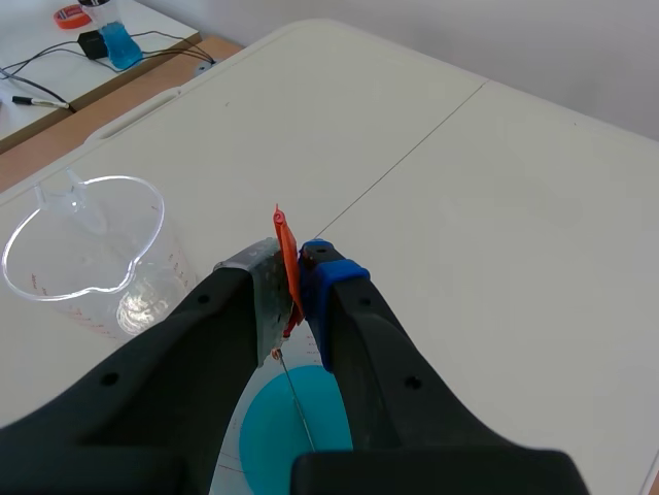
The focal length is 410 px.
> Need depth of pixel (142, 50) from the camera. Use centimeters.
Maybe 93.1cm.
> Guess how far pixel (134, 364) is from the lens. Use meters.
Pixel (134, 364) sits about 0.067m away.
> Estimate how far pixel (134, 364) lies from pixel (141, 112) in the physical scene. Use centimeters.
Around 46.6cm, point to point.
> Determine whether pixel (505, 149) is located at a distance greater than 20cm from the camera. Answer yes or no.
yes
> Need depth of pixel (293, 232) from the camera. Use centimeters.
Somewhere near 33.2cm.
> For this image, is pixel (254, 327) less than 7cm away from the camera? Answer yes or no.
no
